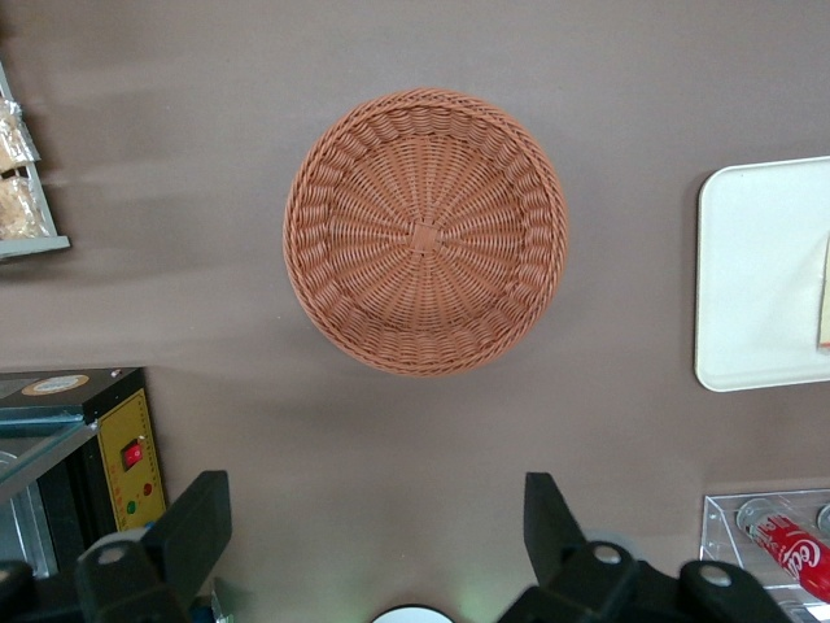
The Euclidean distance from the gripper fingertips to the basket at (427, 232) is 420 mm.
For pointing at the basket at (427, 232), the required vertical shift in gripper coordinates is up.
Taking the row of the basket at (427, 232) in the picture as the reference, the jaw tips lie below it.
